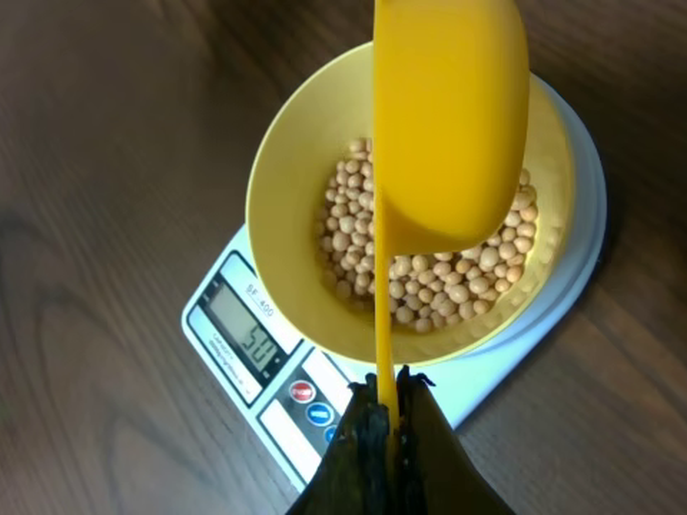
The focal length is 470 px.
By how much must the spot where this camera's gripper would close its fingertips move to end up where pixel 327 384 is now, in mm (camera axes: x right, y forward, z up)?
(-14, 131, -27)

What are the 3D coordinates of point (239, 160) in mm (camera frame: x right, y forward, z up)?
(-65, 301, 62)

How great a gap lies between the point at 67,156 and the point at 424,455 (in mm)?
396

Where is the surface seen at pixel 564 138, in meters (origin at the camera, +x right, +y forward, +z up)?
(0.067, 0.135, 0.036)

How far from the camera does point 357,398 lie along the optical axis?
0.275 feet

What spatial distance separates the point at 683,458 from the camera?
17.7 cm

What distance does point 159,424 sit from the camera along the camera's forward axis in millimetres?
291

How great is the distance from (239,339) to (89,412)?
0.457 feet

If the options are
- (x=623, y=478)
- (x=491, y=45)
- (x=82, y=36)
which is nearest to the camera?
(x=491, y=45)

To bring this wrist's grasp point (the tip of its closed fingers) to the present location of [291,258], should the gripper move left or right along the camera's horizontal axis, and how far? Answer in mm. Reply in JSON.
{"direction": "left", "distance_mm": 28}

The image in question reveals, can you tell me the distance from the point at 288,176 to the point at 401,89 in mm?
107

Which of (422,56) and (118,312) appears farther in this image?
(118,312)

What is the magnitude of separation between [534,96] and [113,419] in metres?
0.31

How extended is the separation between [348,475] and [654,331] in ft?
0.61

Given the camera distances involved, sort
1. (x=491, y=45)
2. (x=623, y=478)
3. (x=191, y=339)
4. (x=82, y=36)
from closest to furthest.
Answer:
(x=491, y=45)
(x=623, y=478)
(x=191, y=339)
(x=82, y=36)

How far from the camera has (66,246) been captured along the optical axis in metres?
0.36

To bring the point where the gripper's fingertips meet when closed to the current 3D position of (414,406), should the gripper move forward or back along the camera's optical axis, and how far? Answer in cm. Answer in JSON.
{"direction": "back", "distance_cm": 1.7}

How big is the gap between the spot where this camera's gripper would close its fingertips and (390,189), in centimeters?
4.9

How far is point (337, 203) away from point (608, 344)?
5.29 inches

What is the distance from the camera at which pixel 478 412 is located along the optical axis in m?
0.21

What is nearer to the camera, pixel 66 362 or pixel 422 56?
pixel 422 56

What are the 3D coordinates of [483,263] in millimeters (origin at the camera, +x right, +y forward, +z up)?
(54, 177, -2)

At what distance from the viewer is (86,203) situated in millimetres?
355

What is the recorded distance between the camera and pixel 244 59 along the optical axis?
315 millimetres

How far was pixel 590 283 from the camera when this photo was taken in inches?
7.97

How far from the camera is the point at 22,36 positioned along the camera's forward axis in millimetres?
430

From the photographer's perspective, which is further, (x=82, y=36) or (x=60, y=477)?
(x=82, y=36)
